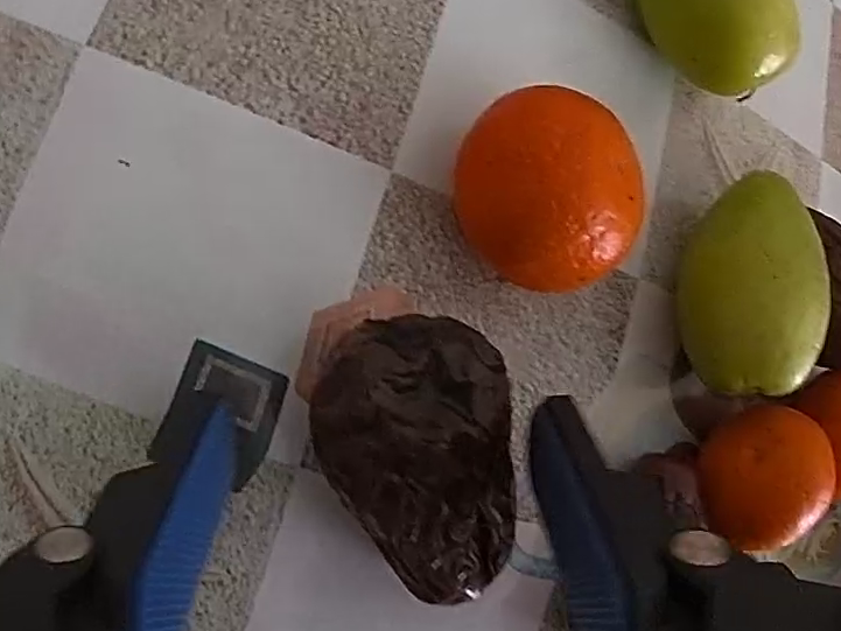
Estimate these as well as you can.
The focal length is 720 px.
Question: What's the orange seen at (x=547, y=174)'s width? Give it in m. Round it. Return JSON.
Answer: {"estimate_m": 0.04}

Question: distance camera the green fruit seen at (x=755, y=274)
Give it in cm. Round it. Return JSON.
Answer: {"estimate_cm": 14}

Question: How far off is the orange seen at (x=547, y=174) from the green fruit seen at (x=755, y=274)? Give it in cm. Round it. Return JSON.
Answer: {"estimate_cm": 6}

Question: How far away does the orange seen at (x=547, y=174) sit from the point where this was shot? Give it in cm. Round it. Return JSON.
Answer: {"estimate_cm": 12}

